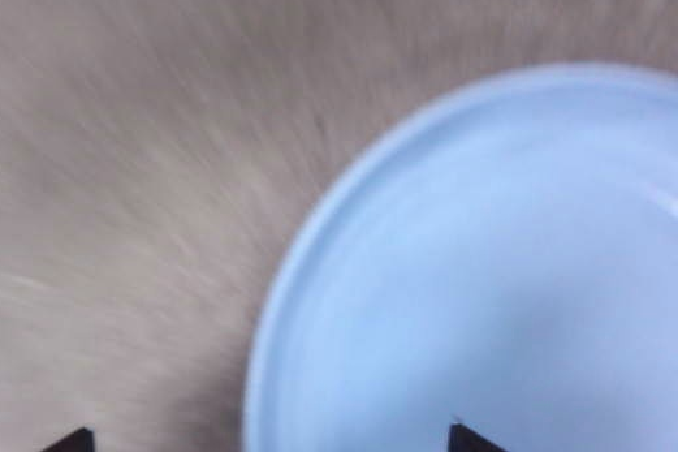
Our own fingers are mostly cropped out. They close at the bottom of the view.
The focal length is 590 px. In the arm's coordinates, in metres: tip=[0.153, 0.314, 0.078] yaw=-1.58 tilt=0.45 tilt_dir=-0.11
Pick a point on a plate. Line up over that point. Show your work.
Plate: pixel (470, 254)
Where the gripper would land: (266, 423)
Offset right in the image ≈ 0.064 m
Offset up in the image ≈ 0.052 m
Image right, in the arm's axes = (cos(yaw), sin(yaw)) = (cos(-1.58), sin(-1.58)) = (-0.009, -1.000)
Image up, in the arm's axes = (-sin(yaw), cos(yaw)) = (1.000, -0.009)
Move = offset right × image right + offset up × image up = 0.064 × (-0.009, -1.000) + 0.052 × (1.000, -0.009) = (0.051, -0.064) m
Target = tip + move = (0.153, 0.314) + (0.051, -0.064) = (0.204, 0.250) m
Length of the move = √(0.051² + (-0.064)²) = 0.082 m
Lined up already (within 0.02 m)? 0.082 ≥ 0.02, so no
